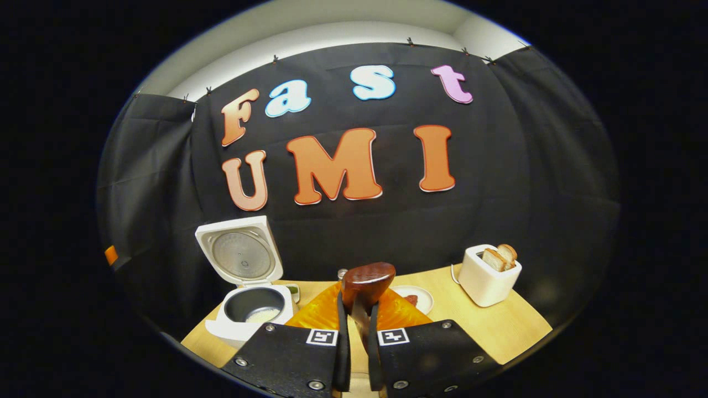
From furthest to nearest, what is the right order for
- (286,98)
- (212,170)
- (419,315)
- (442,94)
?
(212,170) → (286,98) → (442,94) → (419,315)

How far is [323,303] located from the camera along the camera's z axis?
88mm

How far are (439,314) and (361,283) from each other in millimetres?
526

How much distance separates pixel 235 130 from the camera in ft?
2.200

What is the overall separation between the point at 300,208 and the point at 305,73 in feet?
2.437

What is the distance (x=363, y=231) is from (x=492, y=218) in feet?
2.061

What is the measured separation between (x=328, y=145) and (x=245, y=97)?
609mm

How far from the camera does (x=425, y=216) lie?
26.95 inches

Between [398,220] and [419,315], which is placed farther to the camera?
[398,220]

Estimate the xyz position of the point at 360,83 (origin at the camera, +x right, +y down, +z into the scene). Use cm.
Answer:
(2.6, -58.6, 59.5)

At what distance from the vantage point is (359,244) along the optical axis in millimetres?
728

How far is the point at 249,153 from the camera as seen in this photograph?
68.5 centimetres

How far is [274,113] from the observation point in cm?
64.7

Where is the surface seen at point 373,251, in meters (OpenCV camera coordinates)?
(0.078, 0.240, 0.731)

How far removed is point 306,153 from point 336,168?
143 millimetres

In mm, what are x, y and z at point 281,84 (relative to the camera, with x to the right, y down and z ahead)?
(-356, -652, 618)

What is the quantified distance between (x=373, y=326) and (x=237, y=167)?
0.911 metres

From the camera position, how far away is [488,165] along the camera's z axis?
0.613 metres

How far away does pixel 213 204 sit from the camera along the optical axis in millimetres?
770

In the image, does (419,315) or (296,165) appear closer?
(419,315)

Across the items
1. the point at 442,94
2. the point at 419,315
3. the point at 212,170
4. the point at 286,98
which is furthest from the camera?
the point at 212,170

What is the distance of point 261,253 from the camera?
1.387 ft
